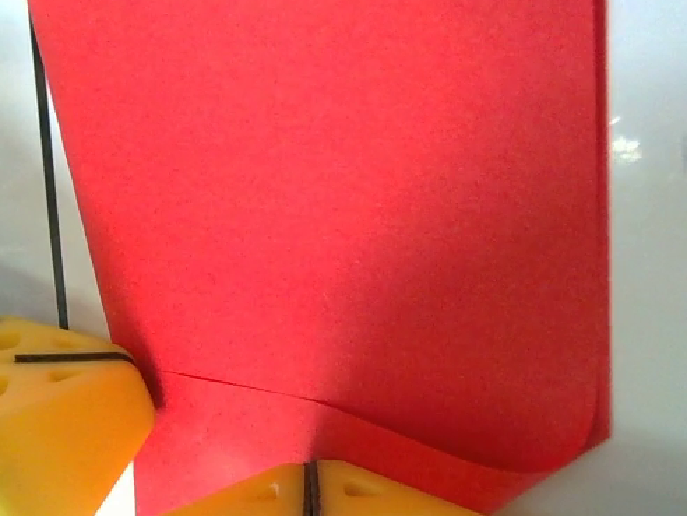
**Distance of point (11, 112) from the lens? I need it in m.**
Somewhere near 0.119 meters.

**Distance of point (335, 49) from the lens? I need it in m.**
Somewhere near 0.076 meters.

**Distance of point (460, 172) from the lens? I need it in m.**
Somewhere near 0.070 meters.

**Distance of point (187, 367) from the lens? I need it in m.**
Somewhere near 0.105 meters.

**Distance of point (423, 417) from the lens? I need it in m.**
Somewhere near 0.080 meters.

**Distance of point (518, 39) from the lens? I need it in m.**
Somewhere near 0.064 meters.

